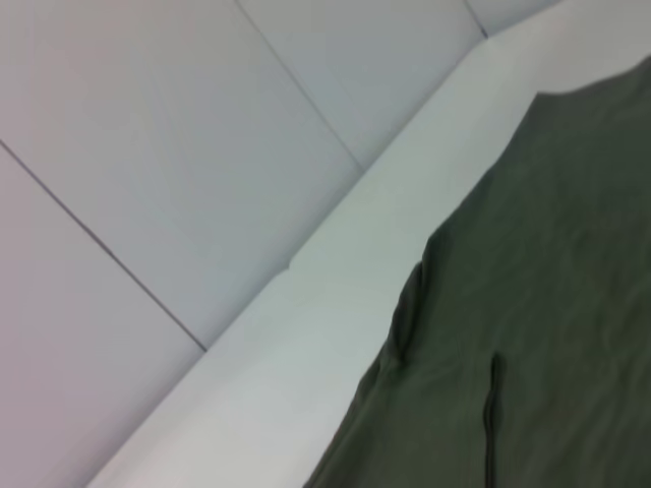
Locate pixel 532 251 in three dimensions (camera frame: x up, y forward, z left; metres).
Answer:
(-0.003, 0.493, -0.160)

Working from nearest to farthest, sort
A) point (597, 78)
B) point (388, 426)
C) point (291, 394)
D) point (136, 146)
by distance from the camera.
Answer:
point (388, 426) < point (291, 394) < point (597, 78) < point (136, 146)

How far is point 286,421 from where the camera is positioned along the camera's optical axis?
544 millimetres

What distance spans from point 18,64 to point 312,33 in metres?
0.437

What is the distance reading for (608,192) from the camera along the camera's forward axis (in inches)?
19.17

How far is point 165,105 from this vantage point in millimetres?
848

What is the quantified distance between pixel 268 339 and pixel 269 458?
0.720 ft

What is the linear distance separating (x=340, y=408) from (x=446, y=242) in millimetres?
202

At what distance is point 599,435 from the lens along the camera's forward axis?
1.038 ft

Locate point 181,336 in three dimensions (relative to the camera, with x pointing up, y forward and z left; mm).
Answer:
(-121, 842, 204)

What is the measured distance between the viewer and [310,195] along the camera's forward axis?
97.1 cm

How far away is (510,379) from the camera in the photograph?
39.1 centimetres

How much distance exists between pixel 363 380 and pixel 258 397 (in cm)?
16.6

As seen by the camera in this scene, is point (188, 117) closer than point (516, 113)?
No

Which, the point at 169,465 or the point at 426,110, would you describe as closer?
the point at 169,465

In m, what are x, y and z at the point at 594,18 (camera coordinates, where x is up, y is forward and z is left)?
(0.309, 0.840, -0.355)

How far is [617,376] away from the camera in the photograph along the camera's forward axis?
33.9 cm

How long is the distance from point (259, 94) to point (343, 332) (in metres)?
0.469

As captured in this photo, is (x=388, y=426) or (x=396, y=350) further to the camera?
(x=396, y=350)

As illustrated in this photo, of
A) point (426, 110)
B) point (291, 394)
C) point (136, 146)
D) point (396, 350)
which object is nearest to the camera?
point (396, 350)

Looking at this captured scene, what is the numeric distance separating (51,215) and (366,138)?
20.05 inches

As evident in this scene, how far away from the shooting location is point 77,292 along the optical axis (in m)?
0.773

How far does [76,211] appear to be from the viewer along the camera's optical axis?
0.778m
